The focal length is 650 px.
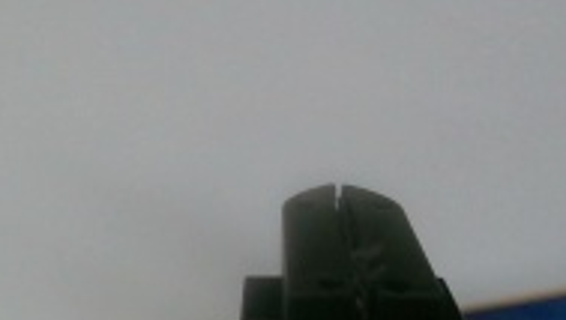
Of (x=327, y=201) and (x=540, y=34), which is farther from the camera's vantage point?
(x=540, y=34)

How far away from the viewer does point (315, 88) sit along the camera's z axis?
24.9cm

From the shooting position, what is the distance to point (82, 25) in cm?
27.4

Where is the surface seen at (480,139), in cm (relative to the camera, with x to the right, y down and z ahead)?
(6.9, -0.7, 23.2)

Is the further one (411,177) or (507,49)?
(507,49)

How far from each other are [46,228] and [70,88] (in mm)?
65

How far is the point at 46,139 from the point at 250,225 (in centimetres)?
8.3

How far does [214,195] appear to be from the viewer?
0.216m

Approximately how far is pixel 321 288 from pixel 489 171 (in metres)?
0.153

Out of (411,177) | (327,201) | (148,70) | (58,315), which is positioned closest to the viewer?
(327,201)

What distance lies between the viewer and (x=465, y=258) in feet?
0.657

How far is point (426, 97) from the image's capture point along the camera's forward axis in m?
0.246

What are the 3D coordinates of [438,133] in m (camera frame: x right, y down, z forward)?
(0.055, -0.009, 0.234)

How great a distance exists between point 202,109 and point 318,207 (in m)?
0.132

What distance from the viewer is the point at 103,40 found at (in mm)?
268

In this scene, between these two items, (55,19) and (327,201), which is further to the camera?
(55,19)

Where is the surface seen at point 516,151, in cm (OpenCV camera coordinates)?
(8.1, -0.3, 22.8)

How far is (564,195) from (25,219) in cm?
17.7

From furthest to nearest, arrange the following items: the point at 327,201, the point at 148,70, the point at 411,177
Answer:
1. the point at 148,70
2. the point at 411,177
3. the point at 327,201

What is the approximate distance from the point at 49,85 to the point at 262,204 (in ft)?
0.331

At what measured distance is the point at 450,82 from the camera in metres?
0.250

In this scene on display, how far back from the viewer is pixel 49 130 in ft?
0.775

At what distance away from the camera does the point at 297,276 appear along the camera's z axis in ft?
0.284
